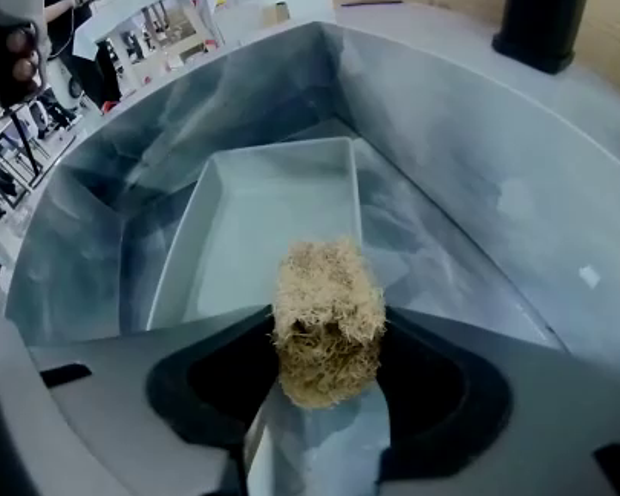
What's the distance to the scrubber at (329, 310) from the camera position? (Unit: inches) 3.5 in or so.
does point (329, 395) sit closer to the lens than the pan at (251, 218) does Yes
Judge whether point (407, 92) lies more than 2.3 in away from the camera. Yes
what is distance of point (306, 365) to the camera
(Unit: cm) It's 9.4 cm away.
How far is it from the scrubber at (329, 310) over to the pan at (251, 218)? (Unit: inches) Roughly 6.7 in.
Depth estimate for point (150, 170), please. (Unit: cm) Roughly 24.4 cm.
